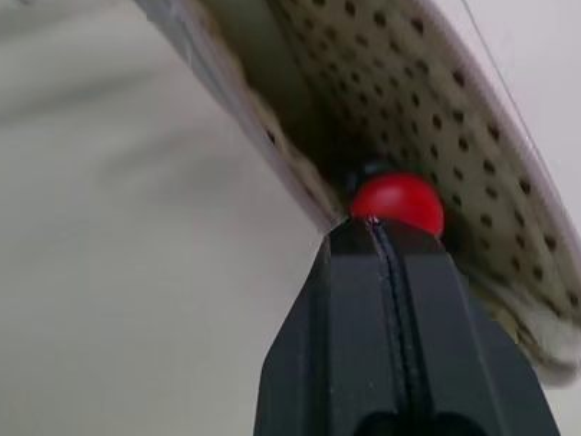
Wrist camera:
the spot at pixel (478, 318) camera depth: 7 cm
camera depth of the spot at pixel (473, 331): 7 cm
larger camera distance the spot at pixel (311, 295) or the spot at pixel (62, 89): The spot at pixel (62, 89)
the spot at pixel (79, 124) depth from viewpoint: 21 cm
